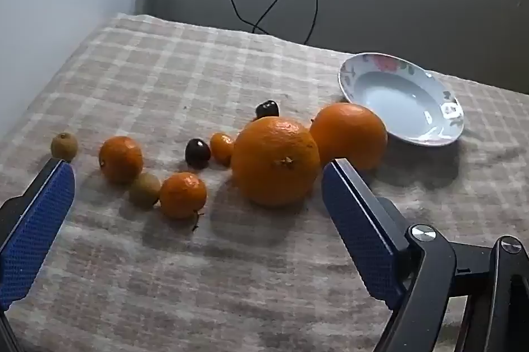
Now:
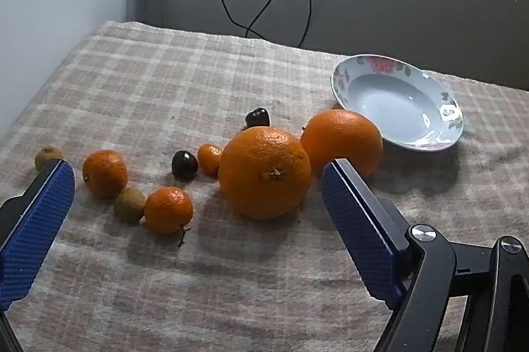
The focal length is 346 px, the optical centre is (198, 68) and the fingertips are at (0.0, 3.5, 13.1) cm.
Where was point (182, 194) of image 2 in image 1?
[196, 179]
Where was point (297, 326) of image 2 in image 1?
[306, 309]
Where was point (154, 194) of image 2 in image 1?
[169, 179]
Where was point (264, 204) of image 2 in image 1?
[275, 190]
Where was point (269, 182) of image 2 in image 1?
[280, 169]
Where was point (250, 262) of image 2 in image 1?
[261, 247]
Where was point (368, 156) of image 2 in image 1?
[372, 148]
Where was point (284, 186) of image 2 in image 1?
[294, 174]
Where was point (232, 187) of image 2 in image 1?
[244, 174]
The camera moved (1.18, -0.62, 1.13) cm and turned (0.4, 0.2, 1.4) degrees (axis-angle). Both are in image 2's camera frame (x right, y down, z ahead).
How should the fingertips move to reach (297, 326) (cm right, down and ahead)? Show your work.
Match in image 1: (306, 309)
Lens distortion: too large to triangulate
Depth by eye ≈ 17.9 cm
Right of the camera ≈ 6.7 cm
Down from the camera ≈ 17.6 cm
From the fingertips = (right, down, depth) − fingertips = (6.7, 17.6, 17.9) − (0.0, 3.5, 13.1) = (6.7, 14.1, 4.8) cm
Between the fingers? no
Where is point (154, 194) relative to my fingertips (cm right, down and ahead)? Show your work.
Match in image 1: (169, 179)
Lens distortion: too large to triangulate
Depth by eye ≈ 24.1 cm
Right of the camera ≈ -3.3 cm
Down from the camera ≈ 9.3 cm
From the fingertips = (right, down, depth) − fingertips = (-3.3, 9.3, 24.1) − (0.0, 3.5, 13.1) = (-3.3, 5.8, 11.0) cm
Between the fingers? no
